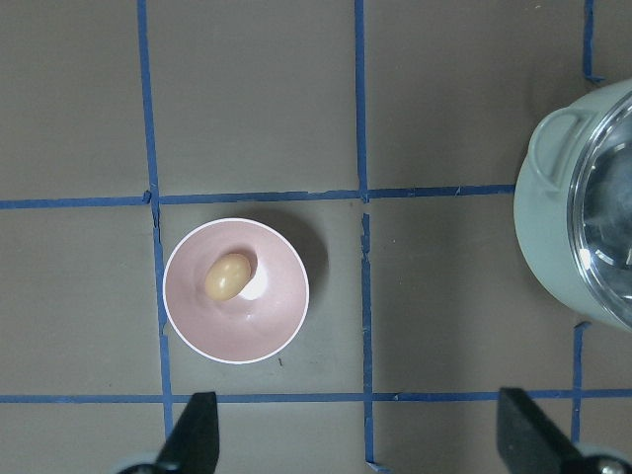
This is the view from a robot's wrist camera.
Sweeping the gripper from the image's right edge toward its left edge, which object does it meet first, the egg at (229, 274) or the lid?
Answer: the lid
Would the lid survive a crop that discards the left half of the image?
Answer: yes
